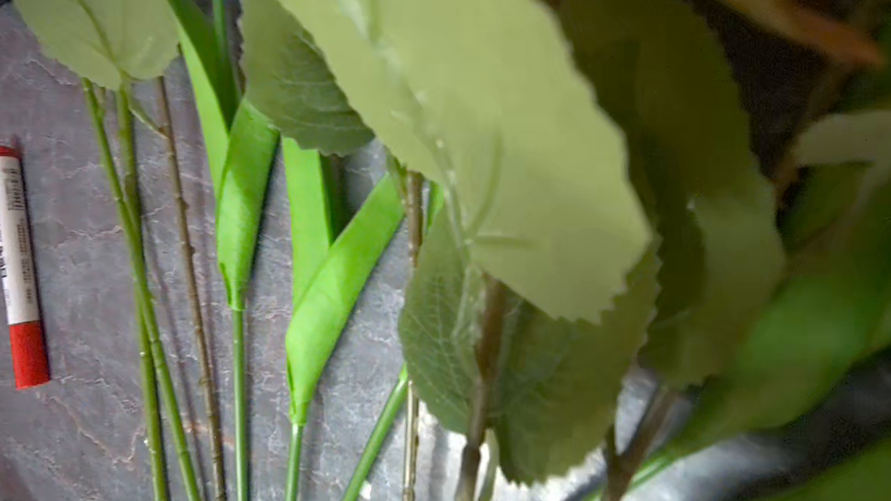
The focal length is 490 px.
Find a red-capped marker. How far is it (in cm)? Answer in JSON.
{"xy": [4, 162], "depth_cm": 31.2}
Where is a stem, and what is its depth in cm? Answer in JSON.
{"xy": [493, 318], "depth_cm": 9.0}
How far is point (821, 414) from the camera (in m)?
0.107
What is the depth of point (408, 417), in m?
0.165
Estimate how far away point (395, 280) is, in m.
0.168
